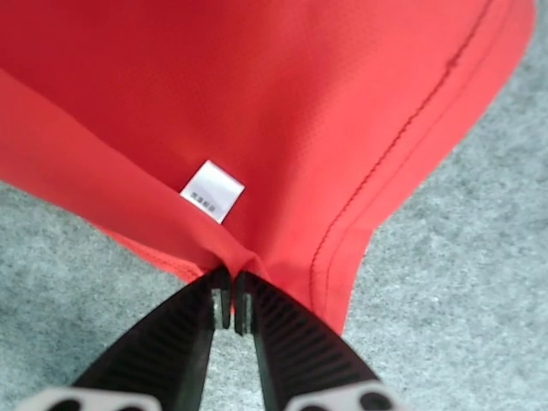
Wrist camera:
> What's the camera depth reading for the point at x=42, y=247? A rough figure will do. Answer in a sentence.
Its depth is about 6 inches.
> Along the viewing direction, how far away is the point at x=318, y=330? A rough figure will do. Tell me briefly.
Estimated at 4 inches.
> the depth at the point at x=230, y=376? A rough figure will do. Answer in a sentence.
Its depth is about 7 inches.
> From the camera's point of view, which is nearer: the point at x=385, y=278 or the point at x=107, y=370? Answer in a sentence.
I'd say the point at x=107, y=370.
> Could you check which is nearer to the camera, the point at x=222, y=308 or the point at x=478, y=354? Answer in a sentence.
The point at x=222, y=308 is the nearer one.
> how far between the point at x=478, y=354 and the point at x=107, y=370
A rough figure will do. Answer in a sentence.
It's about 6 inches.
